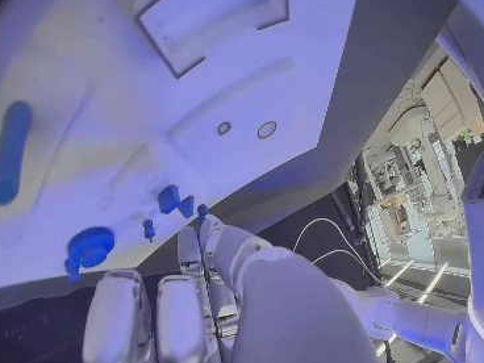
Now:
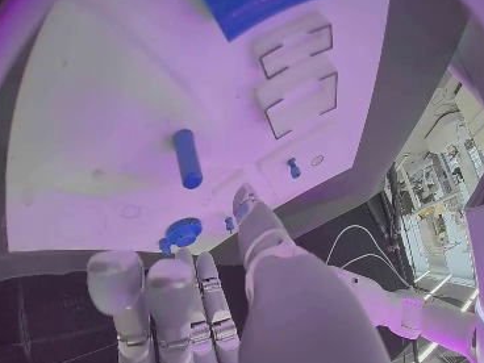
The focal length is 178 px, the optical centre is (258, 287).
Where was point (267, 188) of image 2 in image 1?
[198, 176]
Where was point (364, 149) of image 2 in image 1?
[333, 121]
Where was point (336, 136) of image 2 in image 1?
[293, 92]
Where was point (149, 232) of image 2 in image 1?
[50, 251]
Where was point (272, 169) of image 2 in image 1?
[198, 144]
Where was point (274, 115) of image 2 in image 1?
[159, 26]
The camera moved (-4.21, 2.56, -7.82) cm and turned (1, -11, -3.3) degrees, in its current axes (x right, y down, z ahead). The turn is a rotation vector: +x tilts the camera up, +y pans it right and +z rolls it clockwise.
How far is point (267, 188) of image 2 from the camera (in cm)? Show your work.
In image 1: (198, 176)
Lens distortion: too large to triangulate
Estimated depth ≈ 26.7 cm
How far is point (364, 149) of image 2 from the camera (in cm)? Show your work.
In image 1: (333, 121)
Lens distortion: too large to triangulate
Estimated depth ≈ 25.2 cm
